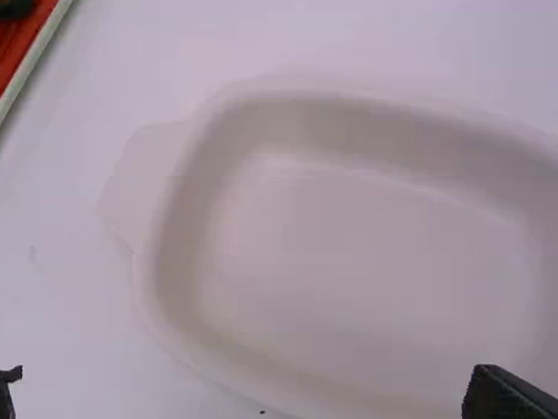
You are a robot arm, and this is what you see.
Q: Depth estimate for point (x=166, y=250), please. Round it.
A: 21cm
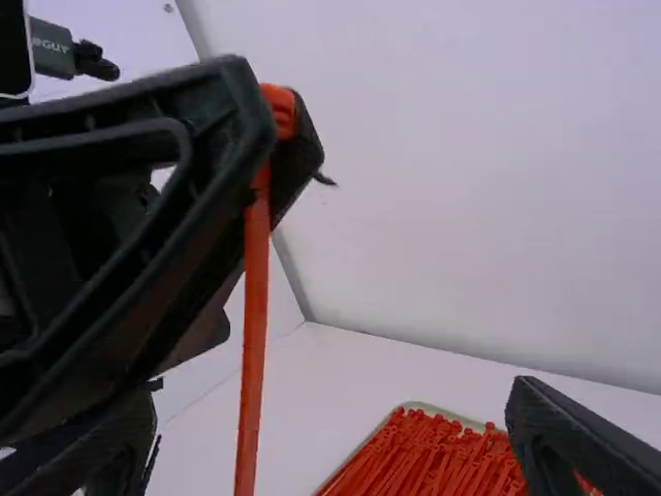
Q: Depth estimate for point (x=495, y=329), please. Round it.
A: 62cm
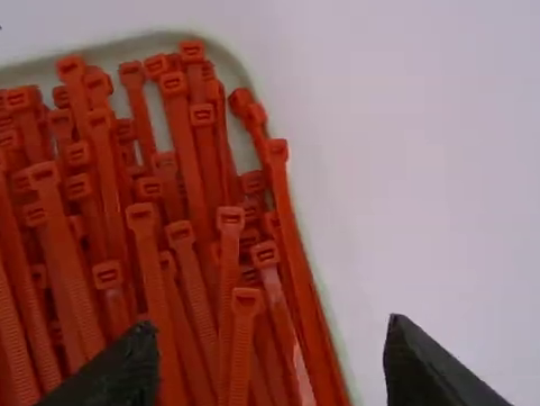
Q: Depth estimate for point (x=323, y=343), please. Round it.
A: 16cm
